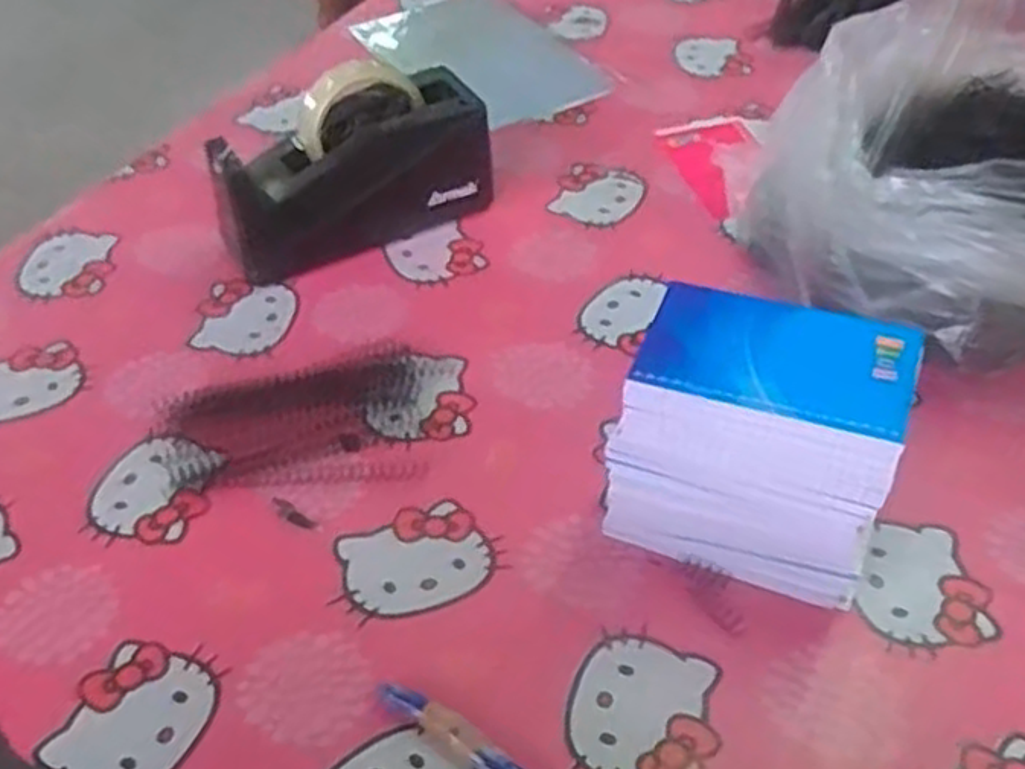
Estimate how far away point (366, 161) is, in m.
0.692
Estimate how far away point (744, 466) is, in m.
0.472
